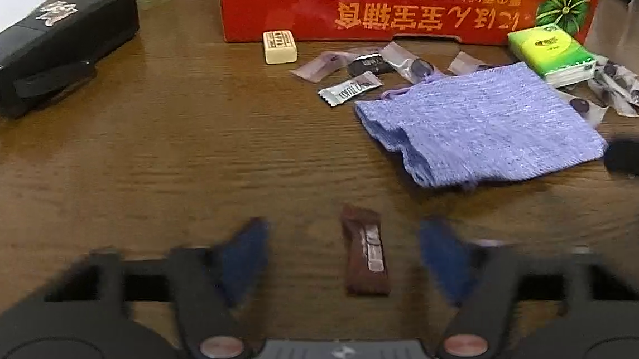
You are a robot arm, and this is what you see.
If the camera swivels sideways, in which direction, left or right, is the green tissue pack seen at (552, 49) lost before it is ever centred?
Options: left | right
left
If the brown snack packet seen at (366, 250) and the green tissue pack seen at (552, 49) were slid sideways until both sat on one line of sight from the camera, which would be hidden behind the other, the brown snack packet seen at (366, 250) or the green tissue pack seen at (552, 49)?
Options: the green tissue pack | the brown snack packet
the green tissue pack
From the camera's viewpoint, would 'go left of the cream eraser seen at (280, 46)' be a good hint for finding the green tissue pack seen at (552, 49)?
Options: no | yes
no
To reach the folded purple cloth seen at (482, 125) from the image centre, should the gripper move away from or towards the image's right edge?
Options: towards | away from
towards
